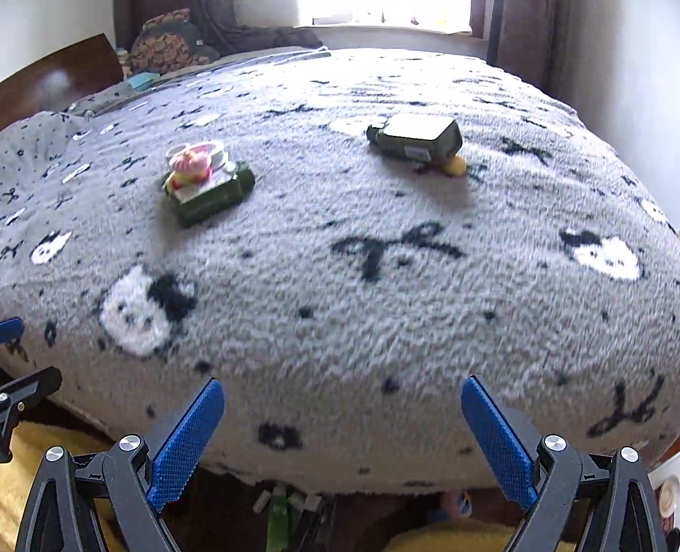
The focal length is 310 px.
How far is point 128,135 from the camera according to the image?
20.87 inches

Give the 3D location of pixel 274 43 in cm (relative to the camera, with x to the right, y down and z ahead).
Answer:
(-35.0, -126.7, 127.6)

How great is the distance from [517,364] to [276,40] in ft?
5.895

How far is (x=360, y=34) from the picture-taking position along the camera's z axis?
129.6 centimetres

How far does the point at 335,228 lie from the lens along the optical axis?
221 mm

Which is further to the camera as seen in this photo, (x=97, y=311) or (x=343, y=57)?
(x=343, y=57)

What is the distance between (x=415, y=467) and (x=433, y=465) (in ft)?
0.038

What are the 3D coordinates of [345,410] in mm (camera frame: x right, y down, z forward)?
(3, 72, 152)

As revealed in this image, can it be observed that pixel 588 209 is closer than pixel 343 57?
Yes

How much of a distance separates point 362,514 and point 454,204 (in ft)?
1.669

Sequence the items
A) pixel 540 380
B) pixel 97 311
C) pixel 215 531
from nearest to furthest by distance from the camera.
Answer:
pixel 540 380 < pixel 97 311 < pixel 215 531

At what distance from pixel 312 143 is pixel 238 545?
0.695 metres

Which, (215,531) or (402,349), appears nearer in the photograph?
(402,349)

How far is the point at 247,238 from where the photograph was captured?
0.723 feet

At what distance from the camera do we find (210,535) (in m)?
0.403

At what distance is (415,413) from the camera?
145 mm

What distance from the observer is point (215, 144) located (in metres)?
0.307

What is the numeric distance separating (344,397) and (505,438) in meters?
0.095

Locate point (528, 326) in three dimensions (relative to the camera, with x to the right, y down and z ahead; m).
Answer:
(0.113, 0.028, 0.157)

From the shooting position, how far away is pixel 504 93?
0.516 metres

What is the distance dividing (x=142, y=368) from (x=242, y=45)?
5.911 feet

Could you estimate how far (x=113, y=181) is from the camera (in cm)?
35.3

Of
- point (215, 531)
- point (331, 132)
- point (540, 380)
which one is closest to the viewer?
point (540, 380)
